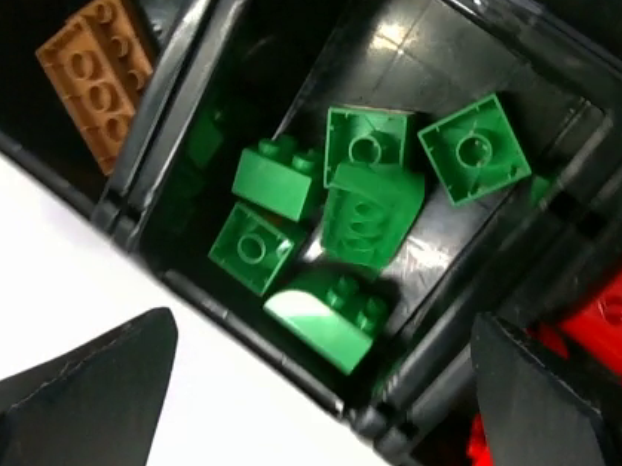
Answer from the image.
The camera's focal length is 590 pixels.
**Question:** Along the gripper's pointing direction, how far is the fingertip plane from the green brick near (370, 137)? In meters, please.
**Answer:** 0.094 m.

**Question:** Fingertips to the plain green lego near (472, 149): how far? In meters, please.
**Answer:** 0.106 m.

**Question:** Measure how far the black plastic divided tray near (615, 23) is from the gripper's fingertips. In meters, please.
**Answer:** 0.156 m.

